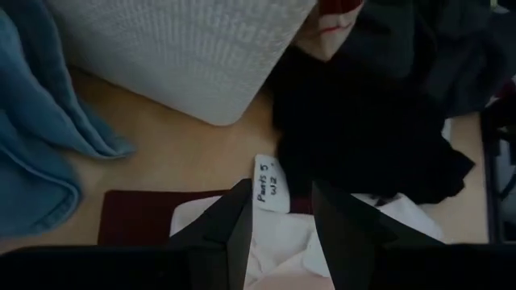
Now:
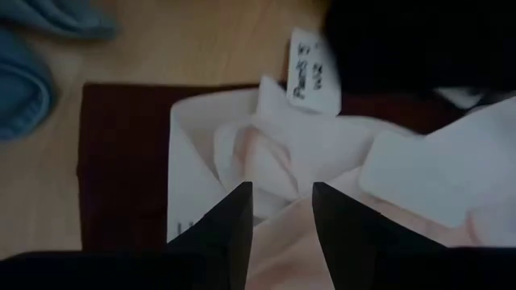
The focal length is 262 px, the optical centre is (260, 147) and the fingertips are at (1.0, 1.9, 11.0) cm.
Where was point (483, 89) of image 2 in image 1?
[377, 195]
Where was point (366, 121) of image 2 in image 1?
[306, 217]
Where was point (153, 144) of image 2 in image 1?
[154, 237]
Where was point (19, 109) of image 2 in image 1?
[53, 210]
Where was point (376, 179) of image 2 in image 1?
[315, 258]
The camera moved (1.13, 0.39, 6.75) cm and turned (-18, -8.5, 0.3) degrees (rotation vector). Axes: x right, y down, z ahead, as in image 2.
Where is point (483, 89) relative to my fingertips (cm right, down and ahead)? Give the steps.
In image 1: (377, 195)
Lens distortion: small
Without the rotation = (377, 195) rotated by (18, 8.5, -0.3) degrees = (426, 112)
Parallax in x = 426 - 483 = -57 px
Pixels from centre = 426 - 260 = 166 px
Depth = (focal length · move right - pixels from centre · move ahead) / parallax = (262 · 1.13 - 166 · 6.75) / (-57) = (296.06 - 1120.5) / (-57) = -824.44 / (-57) = 14.5 cm
Right of the camera ≈ 12.5 cm
Down from the camera ≈ -3.3 cm
Offset = (right, down, depth) - fingertips = (12.5, -3.3, 14.5) - (1.0, 1.9, 11.0) = (11.5, -5.2, 3.5) cm
Is that point where the fingertips would close? no
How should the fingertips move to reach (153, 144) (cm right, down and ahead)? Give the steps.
In image 1: (154, 237)
Lens distortion: small
Without the rotation = (154, 237) rotated by (18, 8.5, -0.3) degrees = (202, 150)
Parallax in x = 202 - 153 = 49 px
Pixels from centre = 202 - 260 = -58 px
Depth = (focal length · move right - pixels from centre · move ahead) / parallax = (262 · 1.13 - (-58) · 6.75) / 49 = (296.06 - (-391.5)) / 49 = 687.56 / 49 = 14.0 cm
Right of the camera = (x - centre x) · depth / focal length = (153 - 260) · 14.0 / 262 = -5.7 cm
Down from the camera = (y - centre y) · depth / focal length = (144 - 147) · 14.0 / 262 = -0.2 cm
Offset = (right, down, depth) - fingertips = (-5.7, -0.2, 14.0) - (1.0, 1.9, 11.0) = (-6.7, -2.1, 3.0) cm
Is that point where the fingertips would close? no
